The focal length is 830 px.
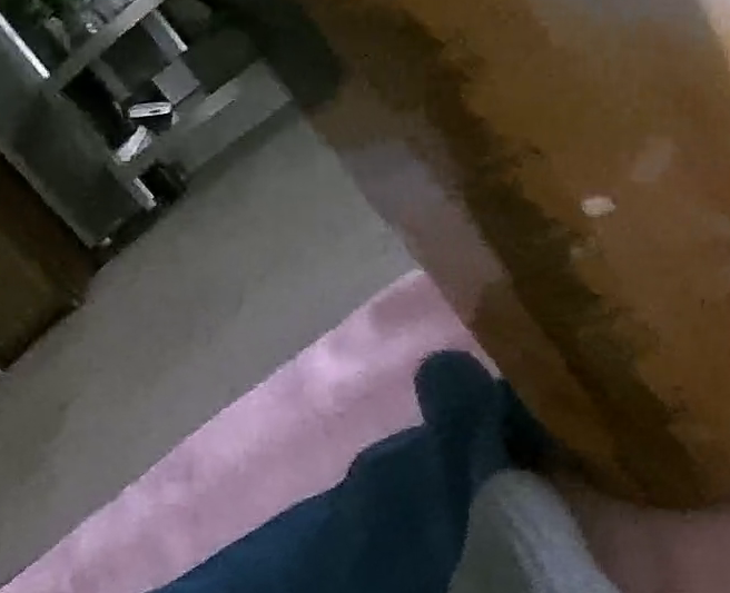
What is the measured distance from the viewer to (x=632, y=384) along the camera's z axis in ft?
0.53

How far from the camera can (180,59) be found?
2044 mm

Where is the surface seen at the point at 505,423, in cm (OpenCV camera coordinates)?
(3.7, 3.4, 21.8)

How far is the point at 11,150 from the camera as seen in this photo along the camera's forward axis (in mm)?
2047

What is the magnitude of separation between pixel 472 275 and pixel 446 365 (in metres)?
0.09

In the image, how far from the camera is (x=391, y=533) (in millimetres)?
230

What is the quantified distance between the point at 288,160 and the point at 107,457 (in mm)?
780

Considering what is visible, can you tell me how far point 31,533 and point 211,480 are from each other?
1.29 m

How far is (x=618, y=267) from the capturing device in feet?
0.48

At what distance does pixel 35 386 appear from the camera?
1.96 m

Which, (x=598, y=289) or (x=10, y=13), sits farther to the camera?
(x=10, y=13)

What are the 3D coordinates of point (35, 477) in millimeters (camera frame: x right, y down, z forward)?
(-687, 338, 1576)

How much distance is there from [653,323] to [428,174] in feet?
0.17

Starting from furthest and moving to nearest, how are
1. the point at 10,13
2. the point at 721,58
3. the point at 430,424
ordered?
the point at 10,13 > the point at 430,424 > the point at 721,58

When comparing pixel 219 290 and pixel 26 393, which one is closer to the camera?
pixel 219 290

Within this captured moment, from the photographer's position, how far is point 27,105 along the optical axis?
6.538 feet

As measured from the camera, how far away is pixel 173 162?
220.5 cm

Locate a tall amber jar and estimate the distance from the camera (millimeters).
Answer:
(620, 189), 138 millimeters
